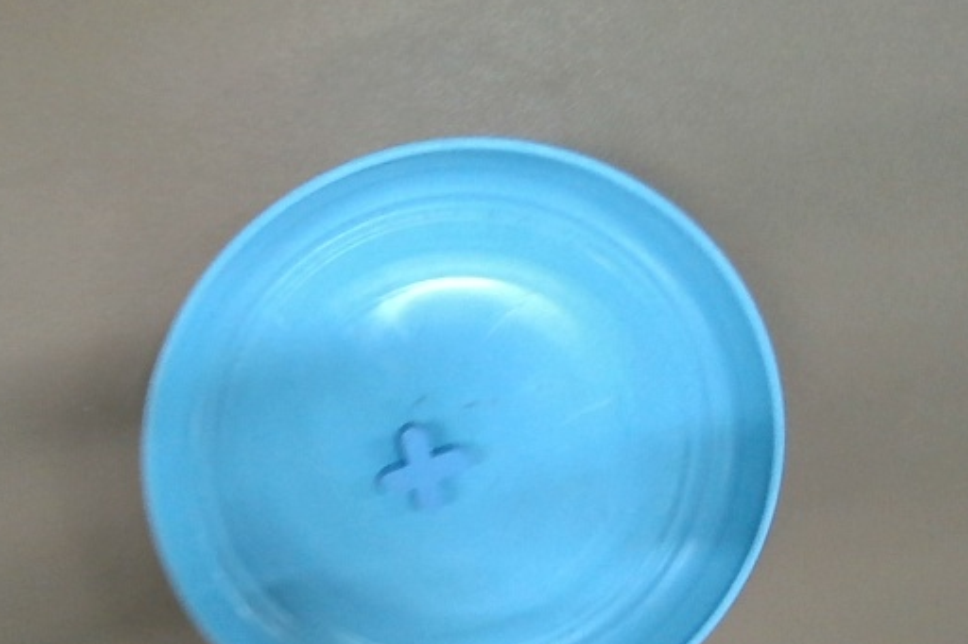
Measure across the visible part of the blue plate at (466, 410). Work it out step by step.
True size ≈ 19.1 cm
Edges: (167, 339), (771, 508)
Apparent size = sqrt((771 - 167)^2 + (508 - 339)^2) = 627 px
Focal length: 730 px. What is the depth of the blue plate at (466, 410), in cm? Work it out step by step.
Depth = focal length * true size / apparent size = 730 * 19.1 / 627 = 22.2 cm
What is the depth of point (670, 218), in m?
0.205
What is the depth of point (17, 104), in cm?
21.6
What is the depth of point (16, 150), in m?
0.219
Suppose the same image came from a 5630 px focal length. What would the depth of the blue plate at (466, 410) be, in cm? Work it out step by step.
Depth = focal length * true size / apparent size = 5630 * 19.1 / 627 = 171.5 cm
